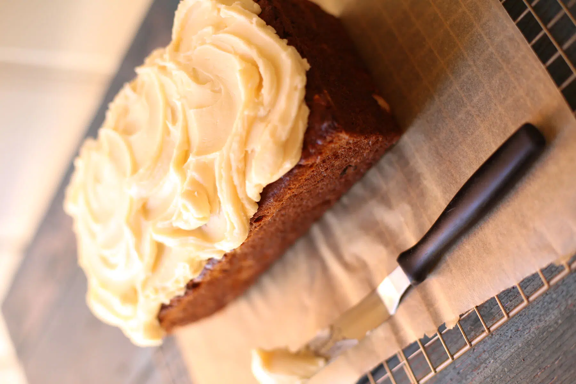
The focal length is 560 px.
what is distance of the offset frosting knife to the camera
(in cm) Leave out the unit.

33.5

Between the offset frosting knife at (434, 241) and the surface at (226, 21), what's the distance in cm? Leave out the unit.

18.1

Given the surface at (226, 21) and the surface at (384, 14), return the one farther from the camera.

surface at (384, 14)

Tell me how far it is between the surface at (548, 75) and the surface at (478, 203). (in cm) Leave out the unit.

8.1

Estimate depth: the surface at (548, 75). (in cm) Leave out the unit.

31.2

